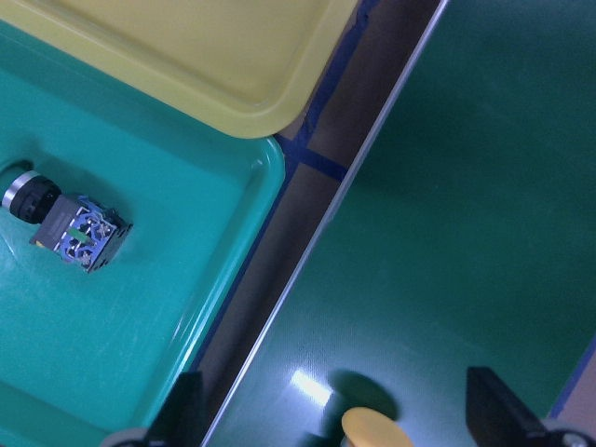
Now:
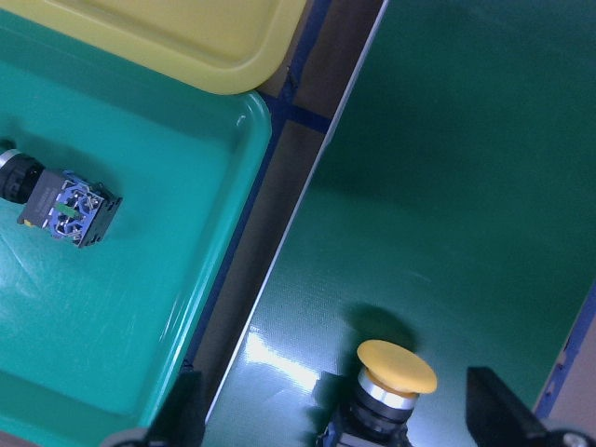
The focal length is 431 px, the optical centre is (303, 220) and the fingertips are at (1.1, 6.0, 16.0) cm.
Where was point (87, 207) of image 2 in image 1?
[99, 234]
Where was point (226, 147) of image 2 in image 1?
[239, 184]
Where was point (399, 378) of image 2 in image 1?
out of view
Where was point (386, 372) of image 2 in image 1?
[368, 444]
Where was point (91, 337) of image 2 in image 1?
[91, 355]
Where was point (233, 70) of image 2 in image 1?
[253, 115]
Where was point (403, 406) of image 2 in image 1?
out of view
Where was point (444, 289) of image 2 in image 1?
[431, 364]
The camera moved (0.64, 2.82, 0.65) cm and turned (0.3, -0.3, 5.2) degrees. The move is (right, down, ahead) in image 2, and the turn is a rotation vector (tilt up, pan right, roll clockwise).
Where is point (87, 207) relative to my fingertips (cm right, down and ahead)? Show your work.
Same point in image 1: (99, 234)
Lens distortion: small
Without the rotation = (99, 234) rotated by (-0.3, 0.3, -5.2) degrees = (104, 255)
Parallax in y = 255 - 207 = 48 px
Pixels from centre = 255 - 220 = 35 px
Depth = (focal length * move down - pixels from centre * move ahead) / parallax = (431 * 2.82 - 35 * 0.65) / 48 = (1215.42 - 22.75) / 48 = 1192.67 / 48 = 24.8 cm
Right of the camera = (x - centre x) * depth / focal length = (87 - 303) * 24.8 / 431 = -12.4 cm
Down from the camera = (y - centre y) * depth / focal length = (207 - 220) * 24.8 / 431 = -0.7 cm
From the fingertips = (right, down, depth) - fingertips = (-12.4, -0.7, 24.8) - (1.1, 6.0, 16.0) = (-13.5, -6.7, 8.8) cm
Between the fingers? no
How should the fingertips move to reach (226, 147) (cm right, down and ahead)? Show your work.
Same point in image 1: (239, 184)
Lens distortion: small
Without the rotation = (239, 184) rotated by (-0.3, 0.3, -5.2) degrees = (238, 192)
Parallax in y = 192 - 147 = 45 px
Pixels from centre = 192 - 220 = -28 px
Depth = (focal length * move down - pixels from centre * move ahead) / parallax = (431 * 2.82 - (-28) * 0.65) / 45 = (1215.42 - (-18.2)) / 45 = 1233.62 / 45 = 27.4 cm
Right of the camera = (x - centre x) * depth / focal length = (226 - 303) * 27.4 / 431 = -4.9 cm
Down from the camera = (y - centre y) * depth / focal length = (147 - 220) * 27.4 / 431 = -4.6 cm
From the fingertips = (right, down, depth) - fingertips = (-4.9, -4.6, 27.4) - (1.1, 6.0, 16.0) = (-6.0, -10.6, 11.4) cm
Between the fingers? no
